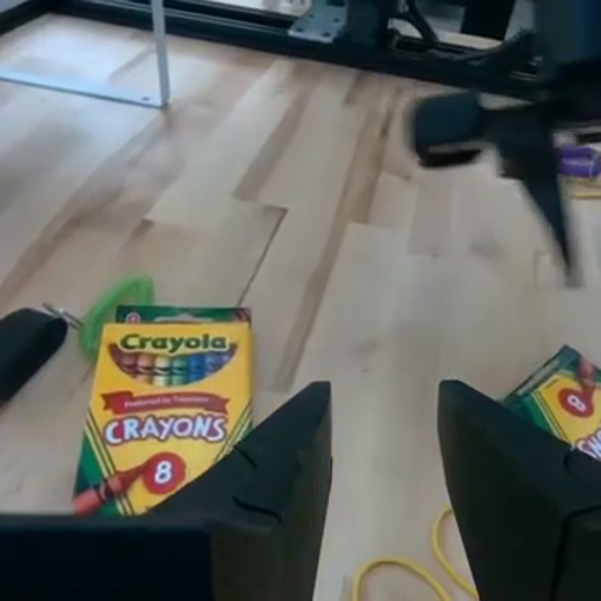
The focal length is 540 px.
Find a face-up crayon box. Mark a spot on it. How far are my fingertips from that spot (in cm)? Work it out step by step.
Where the fingertips would meet: pixel (390, 401), depth ≈ 11.0 cm
Face-up crayon box: pixel (171, 398), depth ≈ 24.4 cm
Ahead = object depth − fingertip depth = 24.4 − 11.0 = 13.4 cm
Right of the fingertips ≈ -8.6 cm
Down from the fingertips ≈ 2.2 cm
Total distance = √(ahead² + right² + down²) = √(13.4² + (-8.6)² + 2.2²) = 16.1 cm
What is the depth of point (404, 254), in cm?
36.1
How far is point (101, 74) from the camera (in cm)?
50.9
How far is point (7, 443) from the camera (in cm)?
23.5
